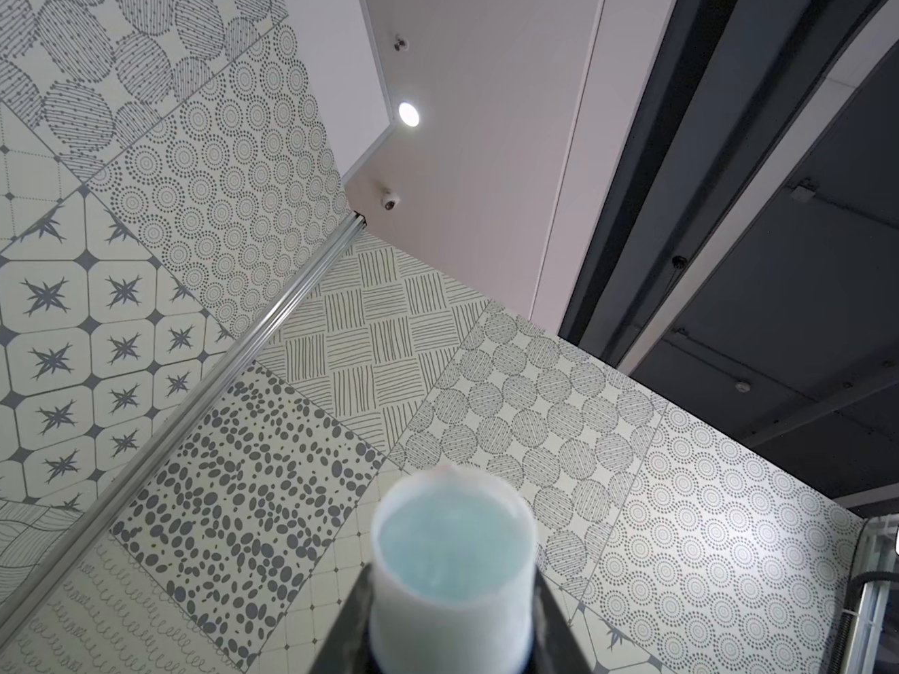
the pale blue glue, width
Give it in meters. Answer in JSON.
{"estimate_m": 0.018}

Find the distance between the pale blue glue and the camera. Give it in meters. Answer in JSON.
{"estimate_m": 0.066}

